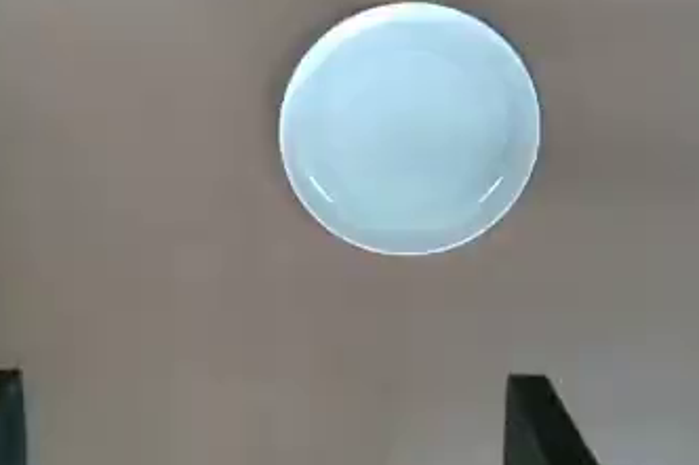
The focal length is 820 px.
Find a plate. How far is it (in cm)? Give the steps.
Location: (409, 108)
Edge pixels: (281, 128), (540, 128)
Span in pixels = 540 - 281 = 259 px
Real span: about 18.7 cm
Distance from the camera = focal length * real span / span in pixels = 820 * 18.7 / 259 = 59.2 cm
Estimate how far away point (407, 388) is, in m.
0.654
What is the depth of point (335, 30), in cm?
57.5
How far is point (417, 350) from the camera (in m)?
0.646
